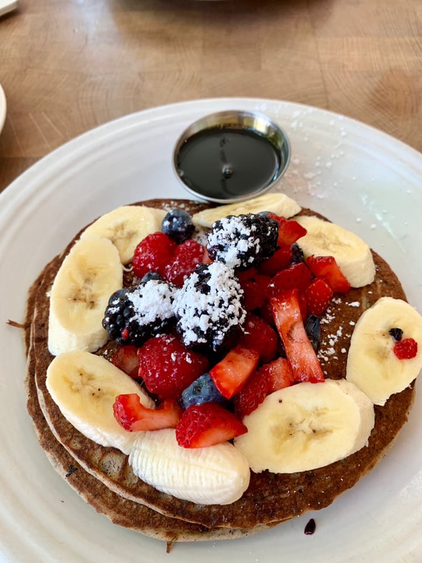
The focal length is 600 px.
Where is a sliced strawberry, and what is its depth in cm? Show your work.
Pixel: (295, 337)
Endpoints: (280, 292), (312, 382)
Apparent size = sqrt((312 - 280)^2 + (382 - 292)^2) = 96 px
Actual size: about 4.0 cm
Depth = focal length * actual size / apparent size = 600 * 4.0 / 96 = 25.0 cm
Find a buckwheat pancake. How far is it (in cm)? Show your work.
Pixel: (264, 484)
Endpoints: (36, 426), (405, 420)
Apparent size = sqrt((405 - 36)^2 + (426 - 420)^2) = 369 px
Actual size: about 15.4 cm
Depth = focal length * actual size / apparent size = 600 * 15.4 / 369 = 25.0 cm
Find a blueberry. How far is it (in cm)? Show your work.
Pixel: (201, 393)
Endpoints: (180, 396), (217, 390)
Apparent size = sqrt((217 - 180)^2 + (396 - 390)^2) = 37 px
Actual size: about 1.5 cm
Depth = focal length * actual size / apparent size = 600 * 1.5 / 37 = 24.3 cm
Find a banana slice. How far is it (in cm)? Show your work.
Pixel: (307, 426)
Endpoints: (239, 448), (373, 405)
Apparent size = sqrt((373 - 239)^2 + (448 - 405)^2) = 141 px
Actual size: about 5.6 cm
Depth = focal length * actual size / apparent size = 600 * 5.6 / 141 = 23.8 cm
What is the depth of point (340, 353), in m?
0.267
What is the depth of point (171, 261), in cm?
28.6
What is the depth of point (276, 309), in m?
0.258
